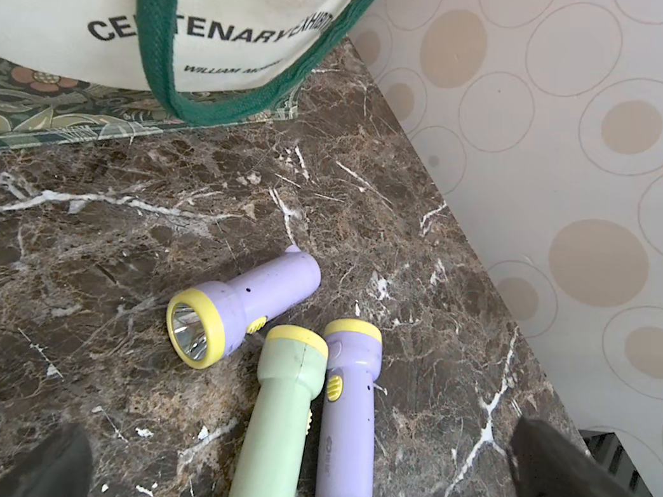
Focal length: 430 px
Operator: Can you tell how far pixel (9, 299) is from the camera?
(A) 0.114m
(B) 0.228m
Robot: B
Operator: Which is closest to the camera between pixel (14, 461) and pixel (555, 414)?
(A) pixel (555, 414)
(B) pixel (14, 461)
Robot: B
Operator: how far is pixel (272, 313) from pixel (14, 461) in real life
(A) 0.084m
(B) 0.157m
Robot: B
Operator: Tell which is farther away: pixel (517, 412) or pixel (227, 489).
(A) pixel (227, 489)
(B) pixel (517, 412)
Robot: B
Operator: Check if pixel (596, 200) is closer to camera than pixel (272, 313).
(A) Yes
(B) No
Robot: B
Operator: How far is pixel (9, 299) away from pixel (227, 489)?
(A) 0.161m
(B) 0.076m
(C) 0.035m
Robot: A
